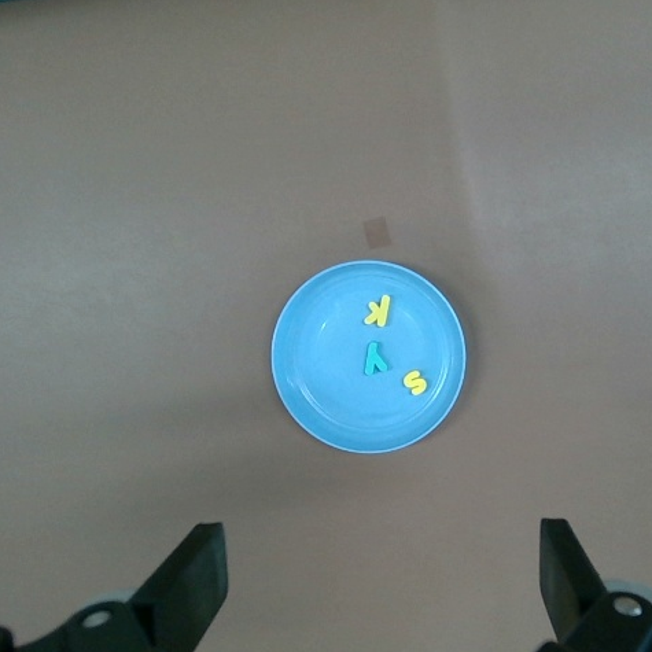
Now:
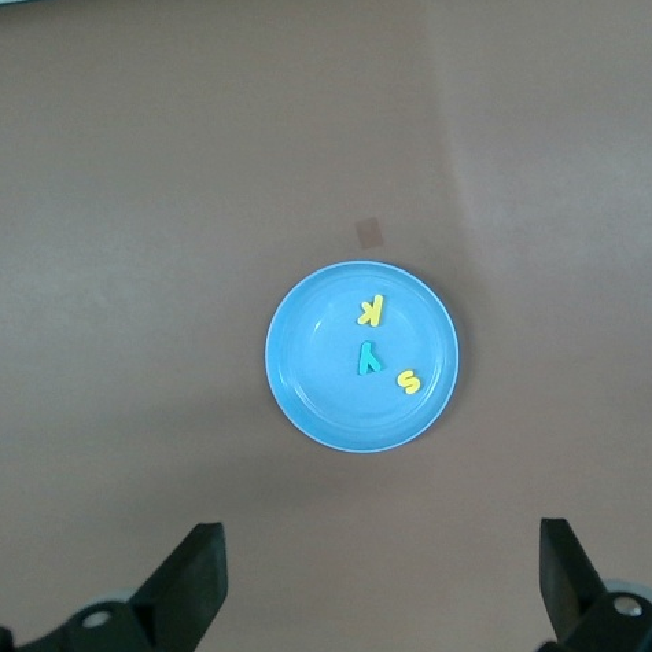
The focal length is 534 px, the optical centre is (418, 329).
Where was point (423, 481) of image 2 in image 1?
[428, 482]
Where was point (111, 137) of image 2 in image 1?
[119, 134]
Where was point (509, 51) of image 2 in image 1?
[520, 52]
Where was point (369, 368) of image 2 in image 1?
[376, 368]
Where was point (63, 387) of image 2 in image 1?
[67, 384]
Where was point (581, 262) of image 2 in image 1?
[589, 265]
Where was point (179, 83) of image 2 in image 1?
[187, 79]
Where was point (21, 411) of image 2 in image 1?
[24, 407]
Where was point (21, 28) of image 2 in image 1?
[30, 23]
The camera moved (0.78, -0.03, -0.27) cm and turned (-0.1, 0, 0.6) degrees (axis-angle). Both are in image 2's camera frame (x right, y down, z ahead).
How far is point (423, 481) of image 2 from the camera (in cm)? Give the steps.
Same point in image 1: (428, 482)
Lens distortion: small
Without the rotation = (428, 482) rotated by (0.1, 0, -0.6) degrees = (430, 481)
Parallax in x = 430 − 423 = 7 px, too small to triangulate
Estimated depth ≈ 57.9 cm
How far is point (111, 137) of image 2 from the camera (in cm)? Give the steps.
Same point in image 1: (119, 134)
Lens distortion: small
Without the rotation = (119, 134) rotated by (0.1, 0, -0.6) degrees = (117, 136)
Parallax in x = 117 − 111 = 6 px, too small to triangulate
Estimated depth ≈ 55.3 cm
